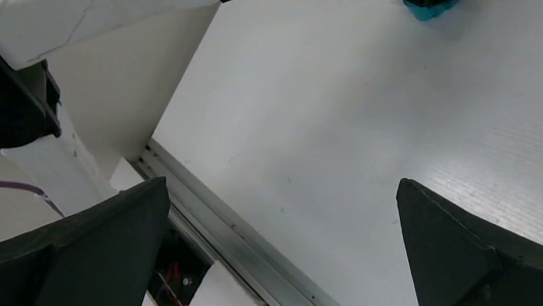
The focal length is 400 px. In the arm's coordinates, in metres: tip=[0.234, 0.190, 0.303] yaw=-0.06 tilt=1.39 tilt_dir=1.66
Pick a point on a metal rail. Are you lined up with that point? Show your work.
Metal rail: pixel (269, 266)
Going straight down, the gripper lands at: (498, 274)
Gap right in the image ≈ -0.269 m
Gap up in the image ≈ 0.032 m
Image right, in the arm's axes = (cos(yaw), sin(yaw)) = (cos(-0.06), sin(-0.06)) = (0.998, -0.060)
Image up, in the arm's axes = (-sin(yaw), cos(yaw)) = (0.060, 0.998)
Move = gap right × image right + gap up × image up = -0.269 × (0.998, -0.060) + 0.032 × (0.060, 0.998) = (-0.267, 0.048) m
New position = tip + move = (0.234, 0.190) + (-0.267, 0.048) = (-0.033, 0.238) m
Distance to move = √((-0.267)² + 0.048²) = 0.271 m
Lined up (within 0.02 m)? 0.271 ≥ 0.02, so no
